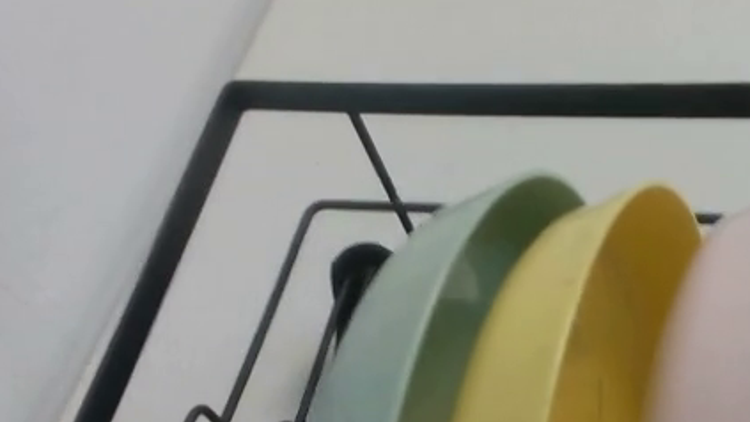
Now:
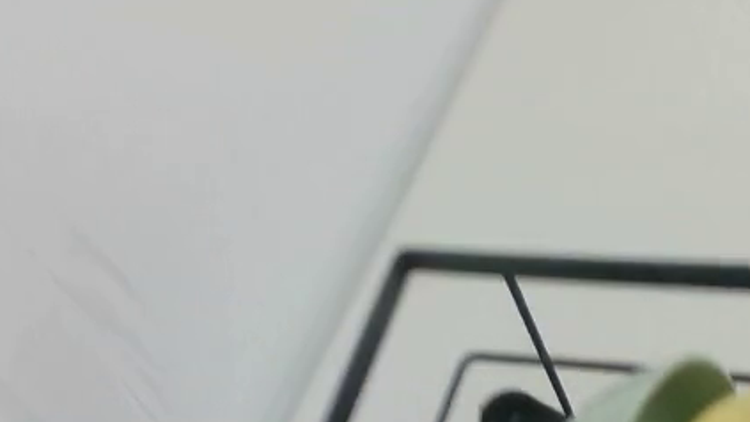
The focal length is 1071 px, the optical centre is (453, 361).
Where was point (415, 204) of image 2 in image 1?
[254, 42]
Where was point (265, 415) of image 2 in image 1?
[88, 276]
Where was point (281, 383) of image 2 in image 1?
[105, 240]
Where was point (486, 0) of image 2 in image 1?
out of view
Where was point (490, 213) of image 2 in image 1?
[336, 50]
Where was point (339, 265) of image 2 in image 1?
[168, 107]
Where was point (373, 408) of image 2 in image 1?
[212, 266]
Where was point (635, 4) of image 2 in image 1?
out of view
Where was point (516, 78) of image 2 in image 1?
out of view
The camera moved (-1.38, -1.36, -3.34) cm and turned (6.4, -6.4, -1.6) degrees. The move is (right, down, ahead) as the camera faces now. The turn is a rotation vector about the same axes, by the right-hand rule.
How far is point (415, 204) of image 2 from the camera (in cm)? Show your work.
Match in image 1: (254, 42)
Lens distortion: small
Without the rotation = (254, 42) rotated by (-6.4, 6.4, 1.6) degrees = (386, 169)
Shift in y = 169 - 204 = -35 px
Pixels from centre = 169 - 361 = -192 px
Depth = (focal length * move down - pixels from centre * move ahead) / shift = (1071 * (-1.36) - (-192) * (-3.34)) / (-35) = (-1456.56 - 641.28) / (-35) = -2097.84 / (-35) = 59.9 cm
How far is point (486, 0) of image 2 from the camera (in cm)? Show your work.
Match in image 1: out of view, so can't triangulate
Depth by eye ≈ 66.1 cm
